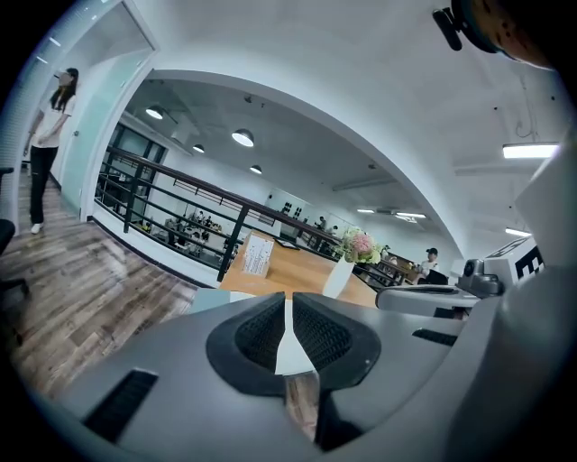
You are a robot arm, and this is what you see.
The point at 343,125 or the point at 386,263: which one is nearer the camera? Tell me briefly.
Closer: the point at 343,125
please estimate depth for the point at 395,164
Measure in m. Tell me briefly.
1.44 metres.
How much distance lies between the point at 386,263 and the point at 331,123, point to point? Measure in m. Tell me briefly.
Close to 1.94 metres.
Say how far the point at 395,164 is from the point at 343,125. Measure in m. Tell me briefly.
roughly 0.87 metres
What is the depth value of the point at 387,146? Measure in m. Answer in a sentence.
It's 1.37 metres away.
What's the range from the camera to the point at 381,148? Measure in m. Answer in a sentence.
It's about 1.36 metres away.
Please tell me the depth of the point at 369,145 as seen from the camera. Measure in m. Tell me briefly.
Roughly 1.37 metres.
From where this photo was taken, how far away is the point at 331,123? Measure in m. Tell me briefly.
Estimated at 1.30 metres.
